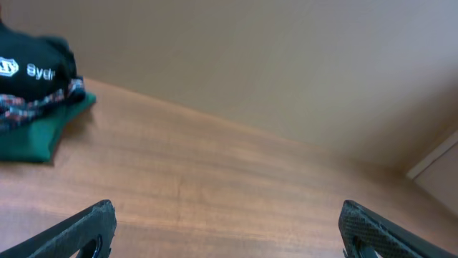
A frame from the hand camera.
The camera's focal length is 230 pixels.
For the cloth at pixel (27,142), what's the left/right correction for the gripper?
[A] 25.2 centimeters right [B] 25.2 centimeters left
B
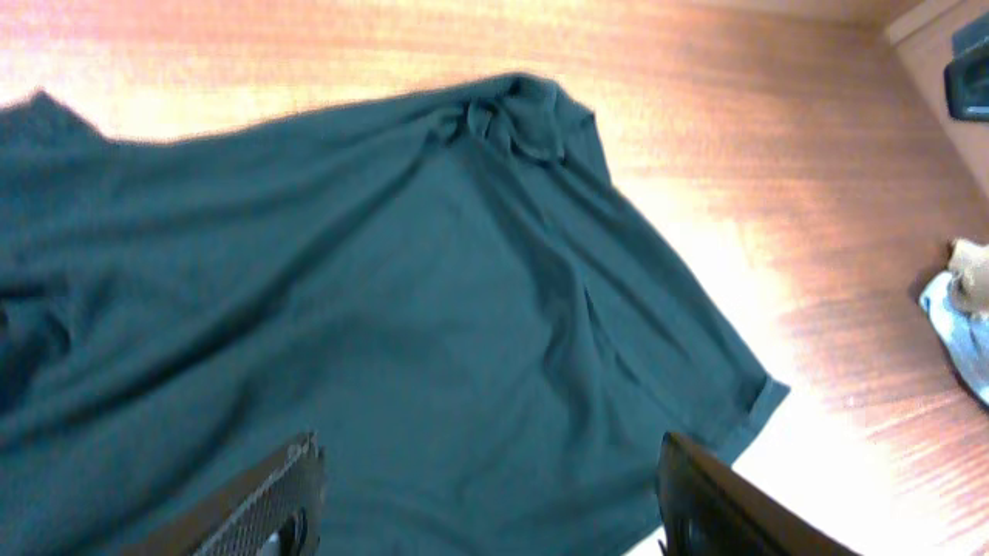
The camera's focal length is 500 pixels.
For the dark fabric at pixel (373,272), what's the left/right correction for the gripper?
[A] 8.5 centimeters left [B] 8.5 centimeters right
A
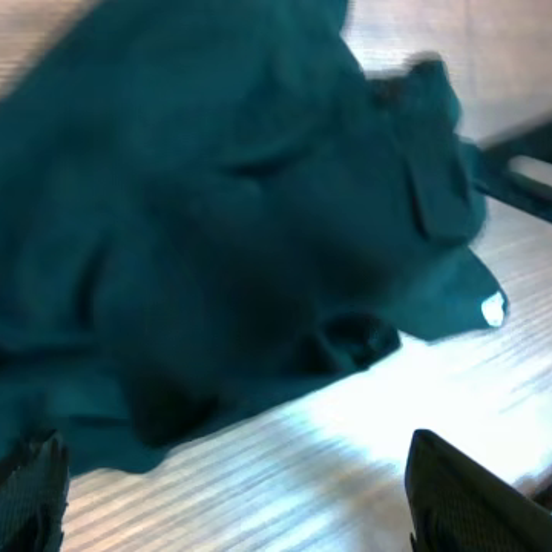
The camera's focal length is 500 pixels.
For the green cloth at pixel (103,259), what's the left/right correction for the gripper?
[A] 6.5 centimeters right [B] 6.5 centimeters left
B
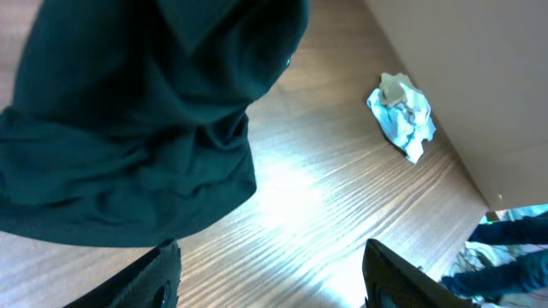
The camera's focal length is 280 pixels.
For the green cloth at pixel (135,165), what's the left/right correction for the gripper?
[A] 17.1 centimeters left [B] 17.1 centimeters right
A
